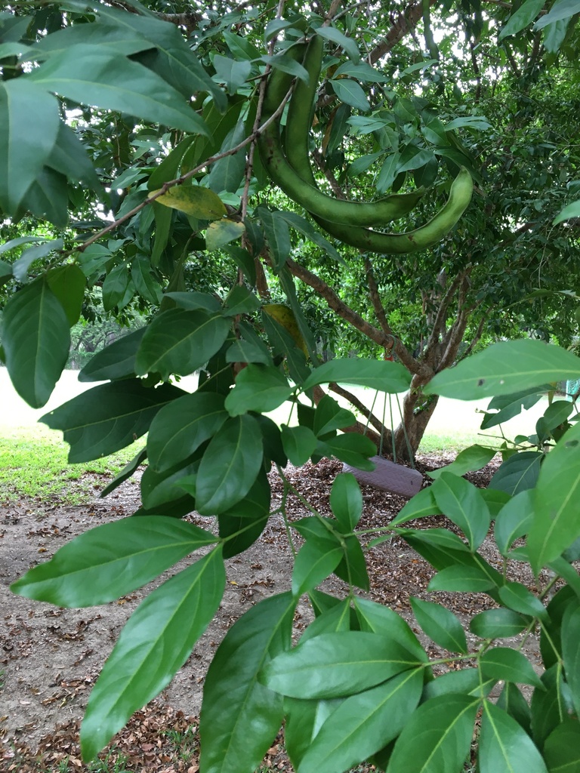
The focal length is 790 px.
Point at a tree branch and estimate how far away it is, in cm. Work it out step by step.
Position in the image: (179, 181)
Edges: (64, 255), (288, 94)
Size in the image = √((288 − 64)² + (255 − 94)²) = 276 px
Real size ≈ 28.8 cm
Depth = focal length × real size ÷ size in the image = 790 × 28.8 ÷ 276 = 82.4 cm
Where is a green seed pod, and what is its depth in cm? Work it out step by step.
Position in the image: (310, 189)
Edges: (263, 116), (376, 224)
Size in the image = √((376 − 263)² + (224 − 116)²) = 156 px
Real size ≈ 19.0 cm
Depth = focal length × real size ÷ size in the image = 790 × 19.0 ÷ 156 = 96.2 cm
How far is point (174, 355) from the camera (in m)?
0.73
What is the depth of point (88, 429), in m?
0.75
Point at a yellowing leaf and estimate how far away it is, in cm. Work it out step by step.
Position in the image: (194, 201)
Edges: (155, 192), (226, 210)
Size in the image = √((226 − 155)² + (210 − 192)²) = 73 px
Real size ≈ 7.9 cm
Depth = focal length × real size ÷ size in the image = 790 × 7.9 ÷ 73 = 85.5 cm
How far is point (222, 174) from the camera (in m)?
1.05
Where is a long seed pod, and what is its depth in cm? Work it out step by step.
Position in the image: (307, 174)
Edges: (290, 100), (430, 246)
Size in the image = √((430 − 290)² + (246 − 100)²) = 202 px
Real size ≈ 25.1 cm
Depth = focal length × real size ÷ size in the image = 790 × 25.1 ÷ 202 = 98.2 cm
